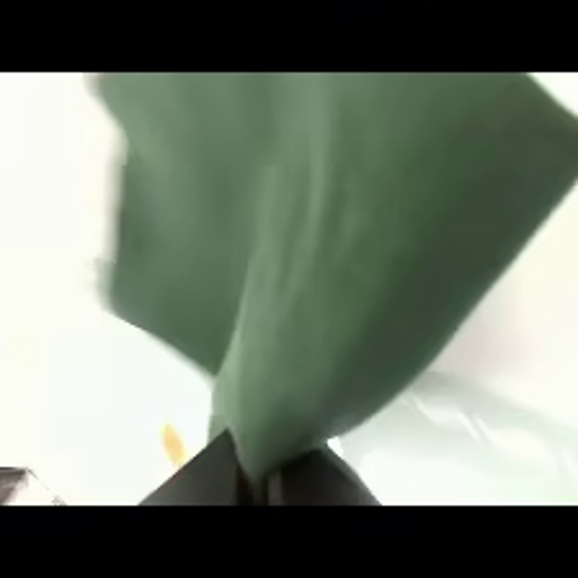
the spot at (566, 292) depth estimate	0.218 metres
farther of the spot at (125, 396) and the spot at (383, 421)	the spot at (125, 396)
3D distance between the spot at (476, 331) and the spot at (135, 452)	0.376 metres
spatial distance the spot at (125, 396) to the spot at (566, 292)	0.404 metres
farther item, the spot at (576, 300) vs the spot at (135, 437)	the spot at (135, 437)
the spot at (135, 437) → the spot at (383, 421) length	0.300 metres
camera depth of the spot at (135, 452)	0.545 metres
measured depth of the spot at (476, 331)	0.250 metres
